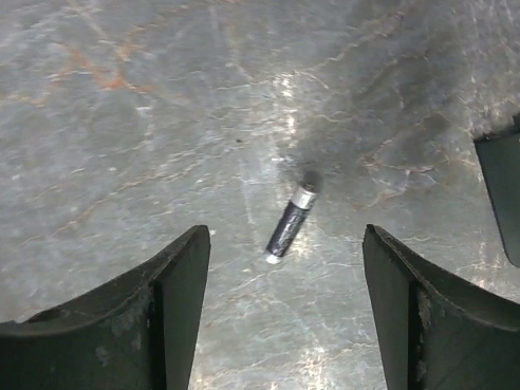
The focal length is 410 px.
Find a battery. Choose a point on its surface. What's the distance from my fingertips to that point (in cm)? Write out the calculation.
Where the fingertips would meet: at (284, 237), depth ≈ 14.9 cm
Battery: at (300, 202), depth ≈ 18.2 cm
Ahead = object depth - fingertip depth = 18.2 - 14.9 = 3.3 cm
Right of the fingertips ≈ 0.7 cm
Down from the fingertips ≈ -1.1 cm
Distance = sqrt(ahead^2 + right^2 + down^2) = sqrt(3.3^2 + 0.7^2 + (-1.1)^2) = 3.5 cm
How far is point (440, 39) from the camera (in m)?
0.156
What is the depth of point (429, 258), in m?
0.183
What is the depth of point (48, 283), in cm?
25.7
